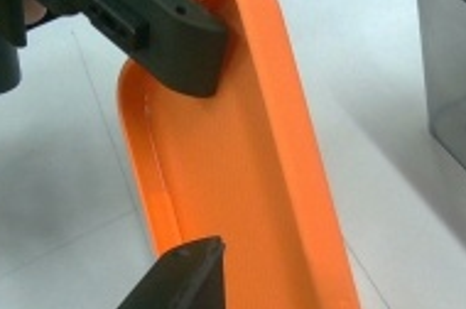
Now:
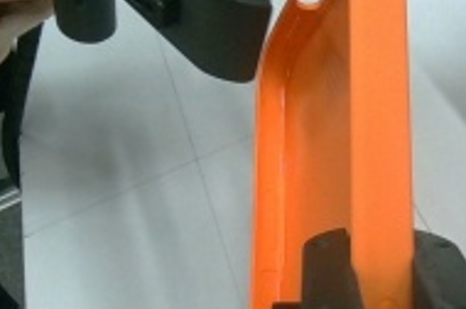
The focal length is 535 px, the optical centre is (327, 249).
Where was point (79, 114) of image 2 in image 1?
[18, 171]
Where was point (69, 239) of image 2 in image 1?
[10, 295]
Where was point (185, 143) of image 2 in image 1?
[123, 194]
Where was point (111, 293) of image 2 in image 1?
out of view
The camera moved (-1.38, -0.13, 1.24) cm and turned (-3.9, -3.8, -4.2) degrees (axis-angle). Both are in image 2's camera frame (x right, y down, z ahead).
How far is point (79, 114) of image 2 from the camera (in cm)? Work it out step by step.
In image 1: (18, 171)
Lens distortion: small
With the camera's turn undone = (18, 171) rotated by (3.9, 3.8, 4.2) degrees = (67, 116)
Shift in x = 67 - 79 = -12 px
Pixels from centre = 67 - 327 = -260 px
Depth = (focal length * move right - pixels from centre * move ahead) / shift = (535 * (-1.38) - (-260) * 1.24) / (-12) = (-738.3 - (-322.4)) / (-12) = -415.9 / (-12) = 34.7 cm
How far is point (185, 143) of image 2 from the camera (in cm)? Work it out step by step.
In image 1: (123, 194)
Lens distortion: small
With the camera's turn undone = (123, 194) rotated by (3.9, 3.8, 4.2) degrees = (167, 145)
Shift in x = 167 - 185 = -18 px
Pixels from centre = 167 - 327 = -160 px
Depth = (focal length * move right - pixels from centre * move ahead) / shift = (535 * (-1.38) - (-160) * 1.24) / (-18) = (-738.3 - (-198.4)) / (-18) = -539.9 / (-18) = 30.0 cm
